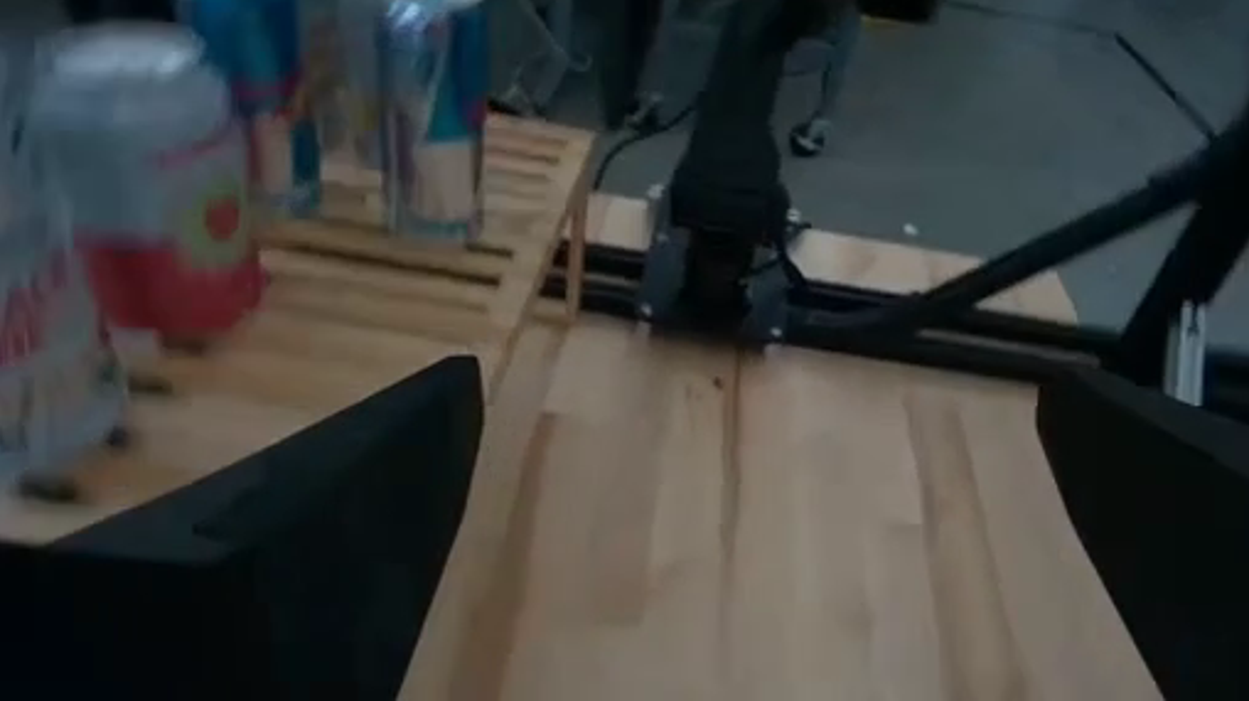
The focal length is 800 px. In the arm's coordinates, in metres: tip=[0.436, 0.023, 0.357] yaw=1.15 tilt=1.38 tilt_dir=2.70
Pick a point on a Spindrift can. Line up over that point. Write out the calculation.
Spindrift can: at (131, 121)
Spot straight below the gripper: below the picture
Offset right in the picture ≈ -0.220 m
Offset up in the picture ≈ 0.196 m
Picture right, in the arm's axes = (cos(yaw), sin(yaw)) = (cos(1.15), sin(1.15)) = (0.408, 0.913)
Picture up, in the arm's axes = (-sin(yaw), cos(yaw)) = (-0.913, 0.408)
Move = offset right × picture right + offset up × picture up = -0.220 × (0.408, 0.913) + 0.196 × (-0.913, 0.408) = (-0.269, -0.121) m
Target = tip + move = (0.436, 0.023) + (-0.269, -0.121) = (0.167, -0.098) m
Distance to move = √((-0.269)² + (-0.121)²) = 0.295 m
Lined up already (within 0.02 m)? 0.295 ≥ 0.02, so no
